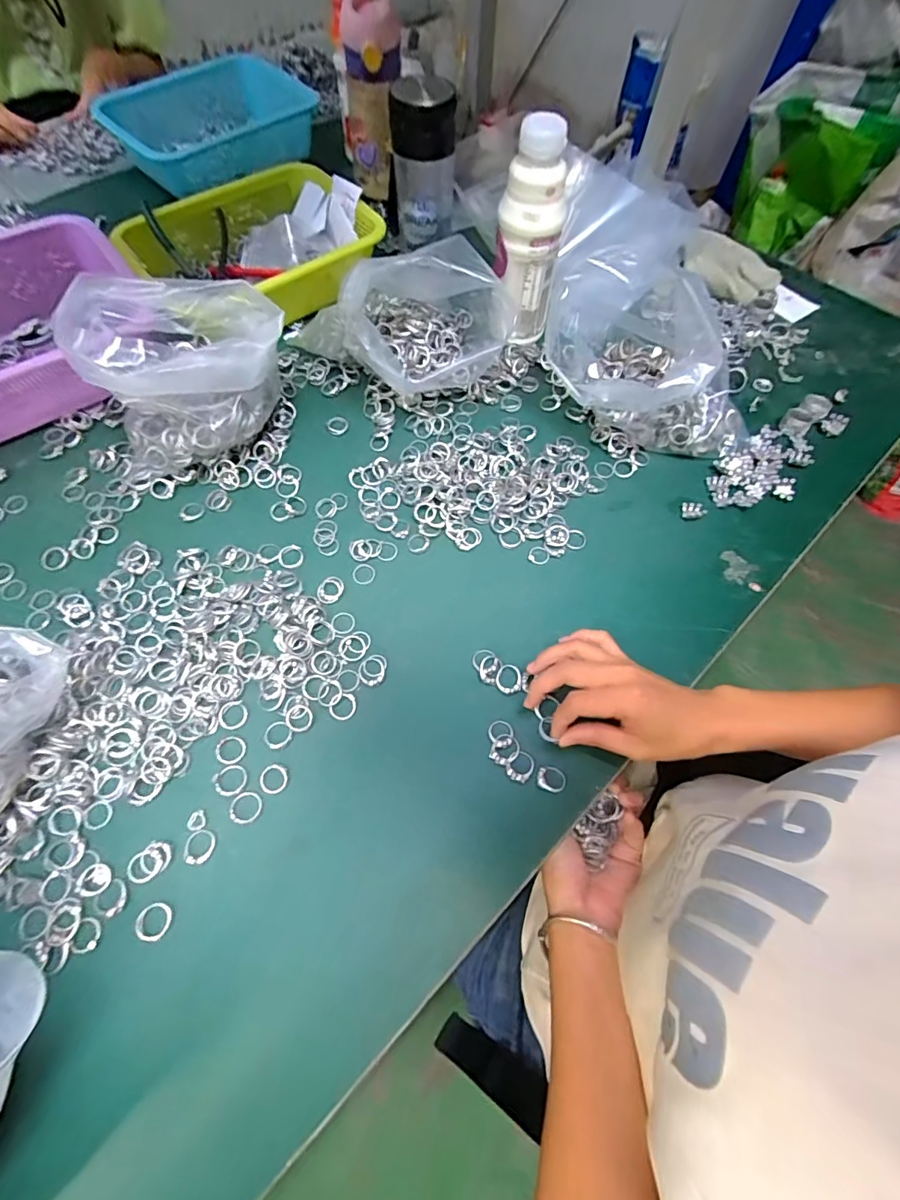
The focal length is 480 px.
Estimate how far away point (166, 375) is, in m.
0.394
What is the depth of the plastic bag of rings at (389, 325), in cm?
49.5
